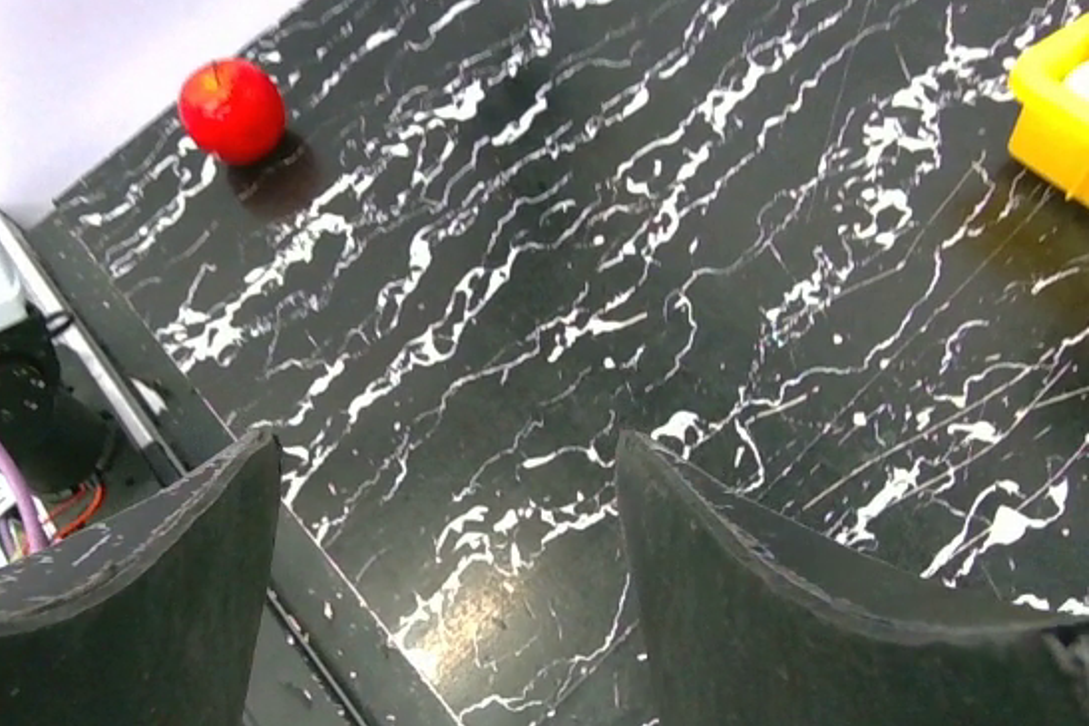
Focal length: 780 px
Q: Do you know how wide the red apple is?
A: around 0.076 m
